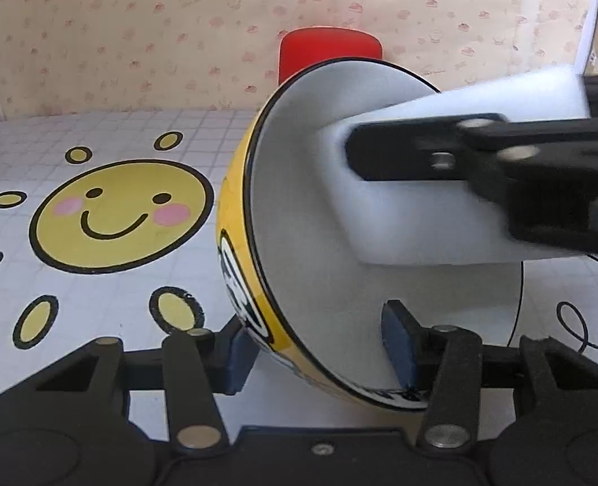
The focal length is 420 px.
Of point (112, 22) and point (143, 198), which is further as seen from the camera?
point (112, 22)

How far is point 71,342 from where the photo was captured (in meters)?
0.162

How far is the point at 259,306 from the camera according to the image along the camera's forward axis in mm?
100

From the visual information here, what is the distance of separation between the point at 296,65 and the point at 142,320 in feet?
0.659

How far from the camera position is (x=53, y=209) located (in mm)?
237

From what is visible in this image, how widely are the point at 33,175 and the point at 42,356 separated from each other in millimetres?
175

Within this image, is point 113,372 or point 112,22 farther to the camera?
point 112,22

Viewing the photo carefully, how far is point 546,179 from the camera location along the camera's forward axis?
6.7 centimetres

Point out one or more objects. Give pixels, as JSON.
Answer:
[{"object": "yellow bowl", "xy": [325, 241]}, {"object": "white sponge", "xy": [415, 189]}]

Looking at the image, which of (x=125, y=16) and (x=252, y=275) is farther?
(x=125, y=16)

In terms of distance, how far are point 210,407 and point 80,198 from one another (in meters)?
0.225

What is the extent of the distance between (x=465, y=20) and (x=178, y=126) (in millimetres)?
259

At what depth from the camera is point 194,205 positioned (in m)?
0.245

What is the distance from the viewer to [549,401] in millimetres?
63

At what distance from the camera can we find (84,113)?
1.179ft

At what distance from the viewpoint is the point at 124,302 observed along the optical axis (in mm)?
183

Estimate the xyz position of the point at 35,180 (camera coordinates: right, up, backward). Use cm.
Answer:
(-19.5, 4.3, -26.4)

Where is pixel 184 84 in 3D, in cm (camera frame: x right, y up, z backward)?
(-10.4, 14.0, -34.9)
